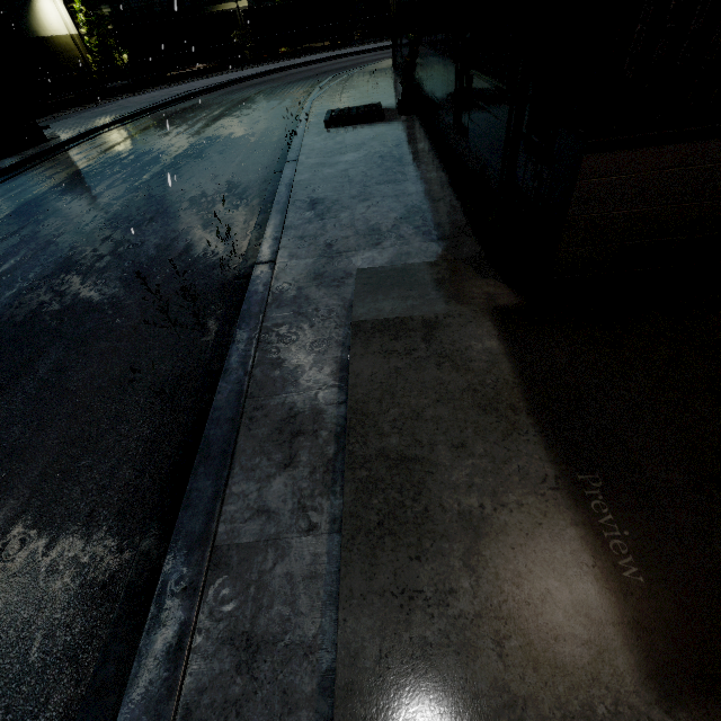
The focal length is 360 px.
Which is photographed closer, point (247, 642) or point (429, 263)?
point (247, 642)

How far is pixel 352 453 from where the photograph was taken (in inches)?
107

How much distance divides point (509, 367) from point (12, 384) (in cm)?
595

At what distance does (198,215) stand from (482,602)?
29.3ft

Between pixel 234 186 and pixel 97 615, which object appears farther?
pixel 234 186

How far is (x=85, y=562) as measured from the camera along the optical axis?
2875 millimetres

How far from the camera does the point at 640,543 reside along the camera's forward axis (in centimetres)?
207

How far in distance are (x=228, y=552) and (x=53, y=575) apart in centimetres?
155

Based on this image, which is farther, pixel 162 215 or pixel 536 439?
pixel 162 215

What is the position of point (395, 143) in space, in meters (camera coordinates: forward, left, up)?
(9.62, -0.95, 5.79)

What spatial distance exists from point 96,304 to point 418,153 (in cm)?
758

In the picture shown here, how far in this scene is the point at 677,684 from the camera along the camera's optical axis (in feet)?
5.43

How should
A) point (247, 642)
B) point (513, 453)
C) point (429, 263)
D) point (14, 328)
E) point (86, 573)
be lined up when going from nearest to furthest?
point (247, 642) < point (513, 453) < point (86, 573) < point (429, 263) < point (14, 328)

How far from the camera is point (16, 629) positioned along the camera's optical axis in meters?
2.59

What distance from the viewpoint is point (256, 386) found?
3686 millimetres

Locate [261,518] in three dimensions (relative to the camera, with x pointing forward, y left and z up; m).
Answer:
(2.69, 0.73, -1.18)

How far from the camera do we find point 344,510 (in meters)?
2.42

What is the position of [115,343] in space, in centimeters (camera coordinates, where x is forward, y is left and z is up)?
(501, 340, 24)

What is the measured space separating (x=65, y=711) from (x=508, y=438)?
3350 millimetres

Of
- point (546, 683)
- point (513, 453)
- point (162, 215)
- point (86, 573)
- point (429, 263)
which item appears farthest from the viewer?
point (162, 215)

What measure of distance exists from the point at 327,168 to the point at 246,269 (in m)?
4.38

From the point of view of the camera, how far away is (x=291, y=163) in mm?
9336

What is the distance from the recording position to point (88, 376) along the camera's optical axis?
4.55 metres
